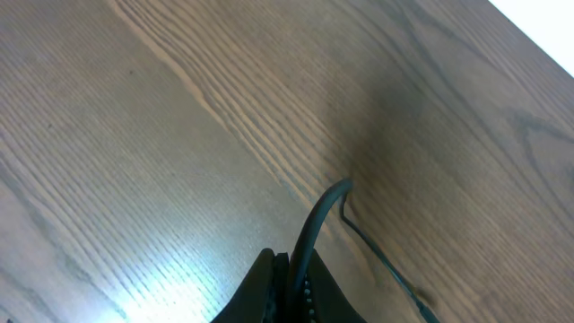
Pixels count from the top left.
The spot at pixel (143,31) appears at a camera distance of 0.319 m.
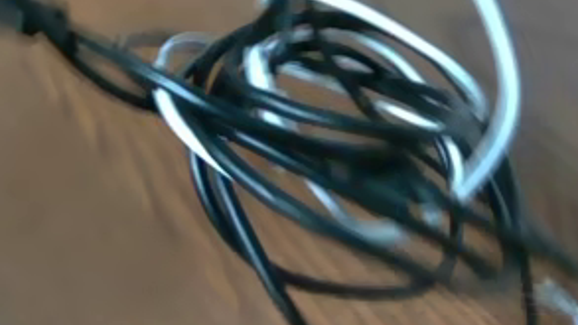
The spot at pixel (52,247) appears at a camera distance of 0.383 m.
